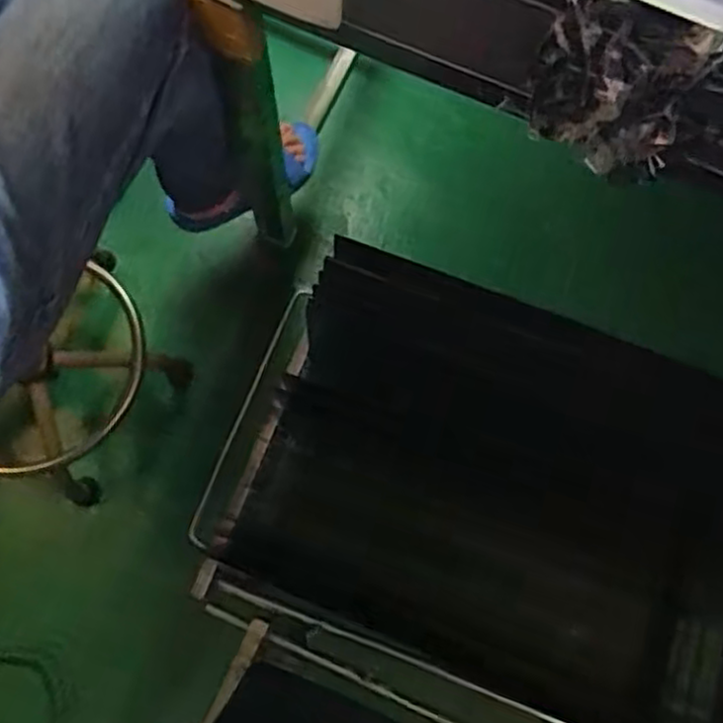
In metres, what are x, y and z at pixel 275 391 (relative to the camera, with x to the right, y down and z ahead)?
(-0.113, 0.037, 0.947)

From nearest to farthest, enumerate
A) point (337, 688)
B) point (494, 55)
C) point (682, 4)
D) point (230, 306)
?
1. point (682, 4)
2. point (494, 55)
3. point (337, 688)
4. point (230, 306)

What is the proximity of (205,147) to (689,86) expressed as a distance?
1.761ft

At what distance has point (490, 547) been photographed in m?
0.90

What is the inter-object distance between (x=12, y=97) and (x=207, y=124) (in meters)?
0.28

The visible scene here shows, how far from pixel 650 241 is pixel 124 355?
0.83 metres

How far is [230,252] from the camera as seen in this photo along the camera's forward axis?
1.11 m

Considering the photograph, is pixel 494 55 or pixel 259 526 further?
pixel 259 526

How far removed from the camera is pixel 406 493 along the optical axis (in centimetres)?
91.9

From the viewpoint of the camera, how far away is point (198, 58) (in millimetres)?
644

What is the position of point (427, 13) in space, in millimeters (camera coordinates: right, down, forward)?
(44, -234, 461)

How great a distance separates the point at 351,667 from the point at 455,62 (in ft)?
2.14

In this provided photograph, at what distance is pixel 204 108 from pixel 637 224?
0.74 m

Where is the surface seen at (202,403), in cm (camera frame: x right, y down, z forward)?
(-25.0, 6.3, 113.6)

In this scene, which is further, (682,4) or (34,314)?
(34,314)

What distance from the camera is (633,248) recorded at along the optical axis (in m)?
1.15

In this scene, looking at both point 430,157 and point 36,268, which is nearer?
point 36,268

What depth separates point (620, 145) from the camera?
445mm

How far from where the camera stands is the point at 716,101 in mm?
405

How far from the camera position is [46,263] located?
49.6 cm

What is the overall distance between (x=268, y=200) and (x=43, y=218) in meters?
0.42

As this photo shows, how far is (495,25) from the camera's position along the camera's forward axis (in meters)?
0.44

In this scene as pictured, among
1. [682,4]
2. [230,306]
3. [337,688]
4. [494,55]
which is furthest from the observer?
[230,306]
